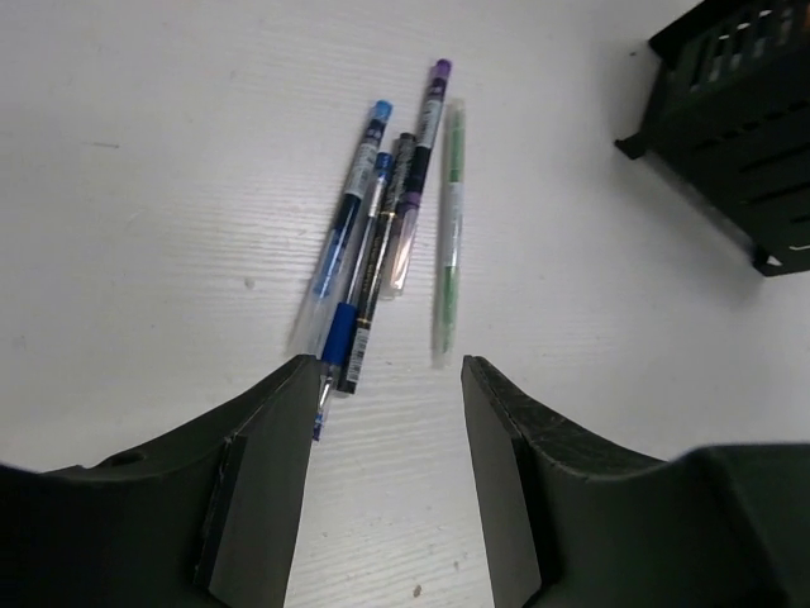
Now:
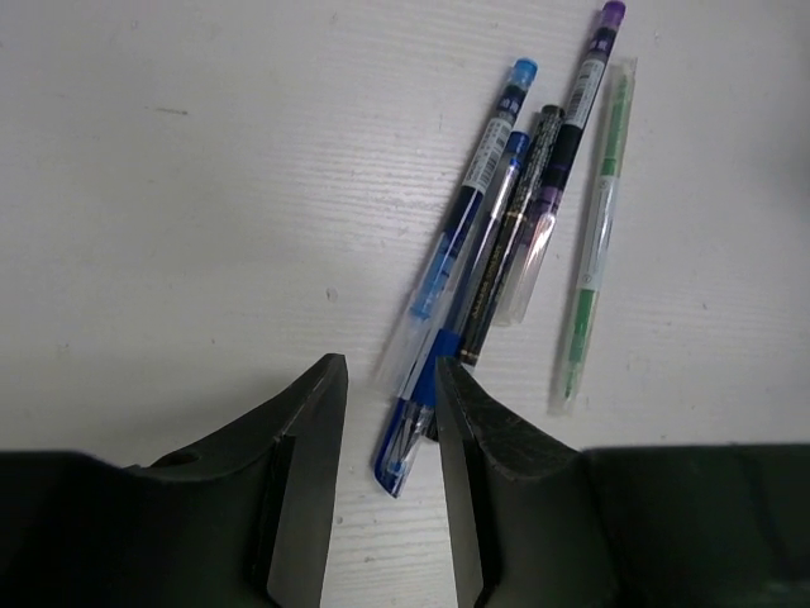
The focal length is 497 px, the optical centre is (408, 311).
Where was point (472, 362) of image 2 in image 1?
[367, 327]
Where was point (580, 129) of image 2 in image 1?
[429, 149]
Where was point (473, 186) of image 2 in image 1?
[353, 194]
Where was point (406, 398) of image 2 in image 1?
[318, 358]
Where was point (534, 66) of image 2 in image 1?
[390, 105]
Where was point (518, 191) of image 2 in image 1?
[388, 196]
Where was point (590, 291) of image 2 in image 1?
[452, 268]
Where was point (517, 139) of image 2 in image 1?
[382, 158]
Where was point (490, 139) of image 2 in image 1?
[362, 159]
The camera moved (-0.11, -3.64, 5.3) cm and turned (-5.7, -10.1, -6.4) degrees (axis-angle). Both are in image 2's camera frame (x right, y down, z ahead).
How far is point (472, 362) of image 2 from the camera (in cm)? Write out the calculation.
Same point in image 1: (367, 327)
Lens distortion: small
With the camera's turn undone = (367, 327) rotated by (5.7, 10.1, 6.4) degrees = (456, 278)
Shift in y = 278 − 362 = -84 px
Pixels from centre = 278 − 311 = -33 px
Depth = (focal length × move down − pixels from centre × move ahead) / shift = (497 × (-3.64) − (-33) × 5.3) / (-84) = (-1809.08 − (-174.9)) / (-84) = -1634.18 / (-84) = 19.5 cm
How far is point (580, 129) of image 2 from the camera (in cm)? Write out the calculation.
Same point in image 1: (429, 149)
Lens distortion: small
With the camera's turn undone = (429, 149) rotated by (5.7, 10.1, 6.4) degrees = (543, 96)
Shift in x = 543 − 580 = -37 px
Pixels from centre = 543 − 408 = 135 px
Depth = (focal length × move right − pixels from centre × move ahead) / shift = (497 × (-0.11) − 135 × 5.3) / (-37) = (-54.67 − 715.5) / (-37) = -770.17 / (-37) = 20.8 cm
